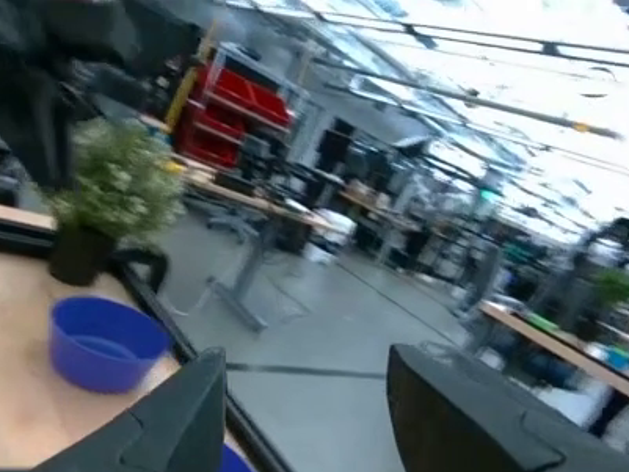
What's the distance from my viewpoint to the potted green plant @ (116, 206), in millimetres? Depth: 575 millimetres.
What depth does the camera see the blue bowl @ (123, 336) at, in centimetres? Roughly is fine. Estimated at 55 centimetres.
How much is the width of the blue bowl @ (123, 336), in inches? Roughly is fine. Something like 4 inches.
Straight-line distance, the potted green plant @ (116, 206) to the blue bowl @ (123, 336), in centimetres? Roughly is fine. ~15 centimetres
